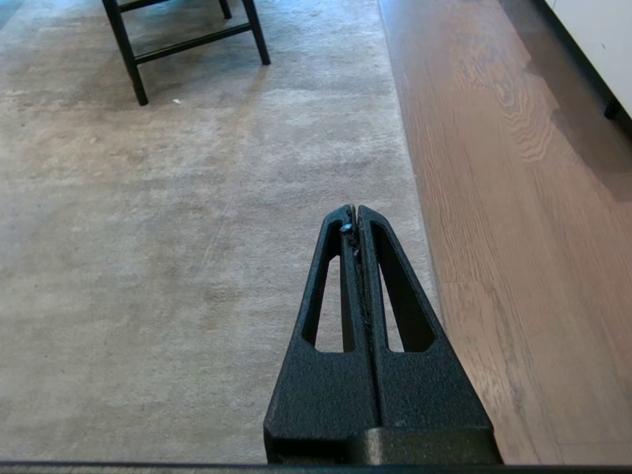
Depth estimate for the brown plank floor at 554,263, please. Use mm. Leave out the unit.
854
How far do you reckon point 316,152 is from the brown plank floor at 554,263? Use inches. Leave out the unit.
23.9
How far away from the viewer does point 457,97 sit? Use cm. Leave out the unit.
120.3
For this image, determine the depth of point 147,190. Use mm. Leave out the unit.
1048
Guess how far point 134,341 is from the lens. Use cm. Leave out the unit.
80.5
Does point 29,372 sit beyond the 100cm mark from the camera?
no
